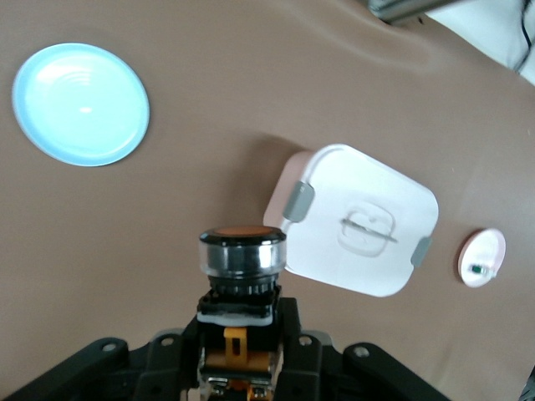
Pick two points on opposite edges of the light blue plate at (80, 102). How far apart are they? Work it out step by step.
Physical size ≈ 18.5 cm
Edge pixels: (81, 43), (81, 164)
Size in the image = 164 − 43 = 121 px
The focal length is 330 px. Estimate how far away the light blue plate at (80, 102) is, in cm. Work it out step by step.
Distance from the camera = focal length × physical size / size in the image = 330 × 18.5 / 121 = 50.5 cm
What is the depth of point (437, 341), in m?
1.020
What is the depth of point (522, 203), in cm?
100.0
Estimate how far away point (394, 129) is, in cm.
75.2
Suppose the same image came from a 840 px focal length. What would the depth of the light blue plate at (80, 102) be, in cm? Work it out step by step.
Distance from the camera = focal length × physical size / size in the image = 840 × 18.5 / 121 = 128.4 cm
